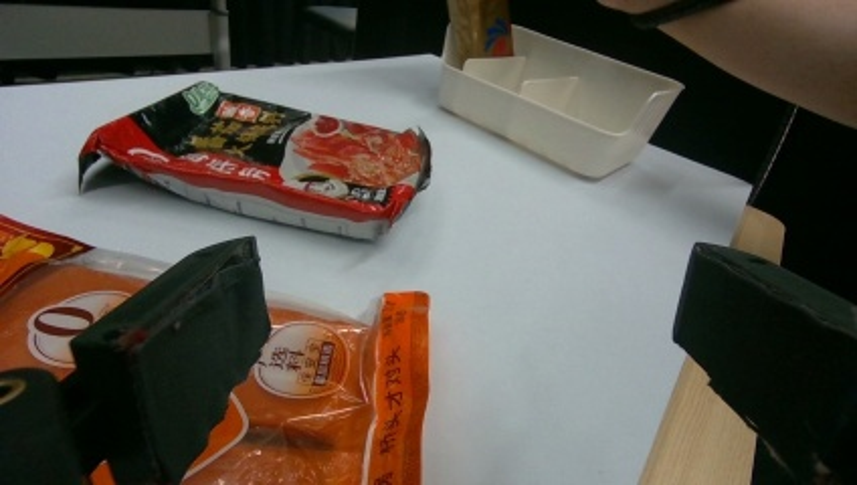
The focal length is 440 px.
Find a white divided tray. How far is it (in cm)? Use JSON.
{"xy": [568, 102], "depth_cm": 53.1}
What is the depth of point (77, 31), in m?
1.366
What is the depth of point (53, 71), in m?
1.566
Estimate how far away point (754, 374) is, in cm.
6.9
